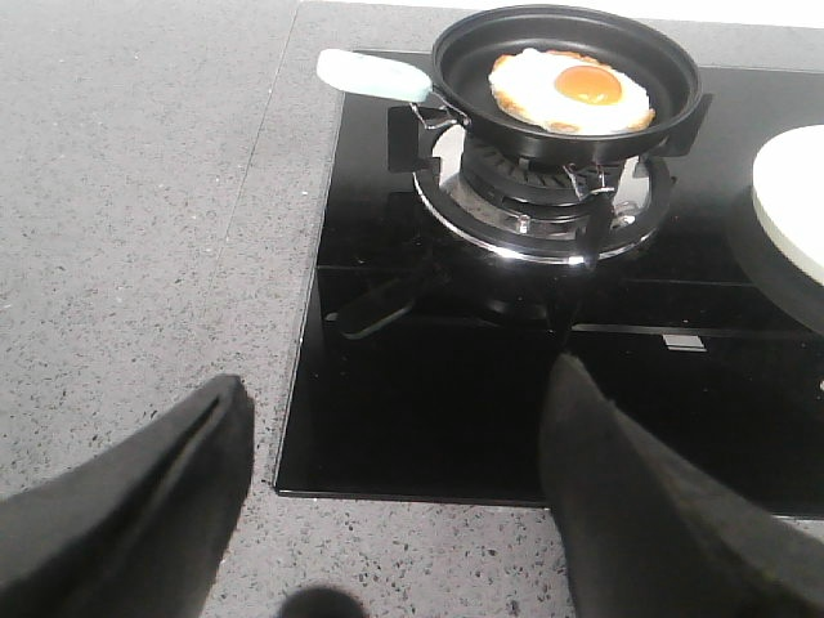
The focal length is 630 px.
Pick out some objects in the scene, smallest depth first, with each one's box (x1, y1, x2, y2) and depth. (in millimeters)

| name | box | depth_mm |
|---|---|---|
| black gas stove | [276, 67, 824, 516] | 352 |
| fried egg | [489, 48, 654, 135] | 396 |
| black frying pan | [318, 5, 702, 165] | 426 |
| white plate | [753, 125, 824, 285] | 438 |

